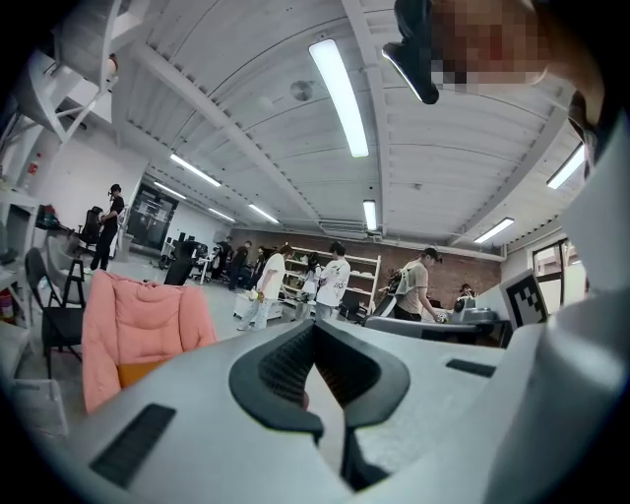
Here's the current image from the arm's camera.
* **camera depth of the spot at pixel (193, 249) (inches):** 40.4
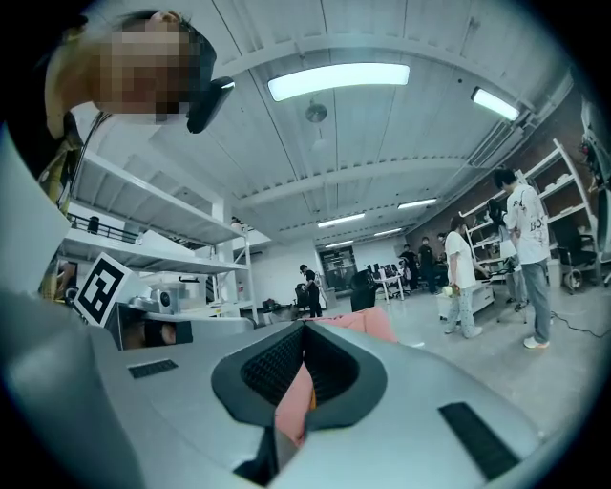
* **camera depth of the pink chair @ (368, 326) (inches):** 33.3
